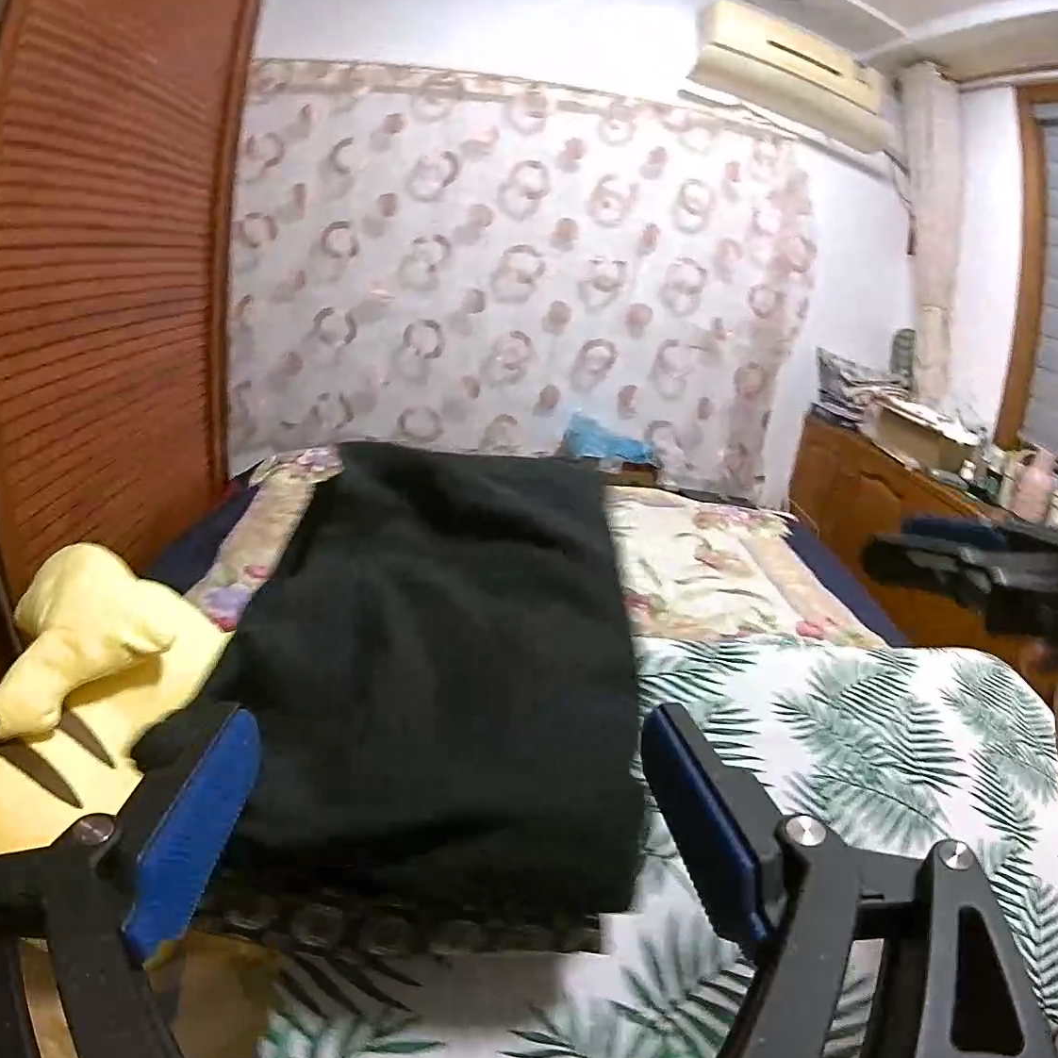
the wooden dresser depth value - 1770 mm
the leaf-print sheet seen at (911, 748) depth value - 302 mm
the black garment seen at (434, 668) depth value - 208 mm
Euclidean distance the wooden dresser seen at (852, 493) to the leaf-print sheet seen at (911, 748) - 1923 mm
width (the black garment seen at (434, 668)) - 160 mm
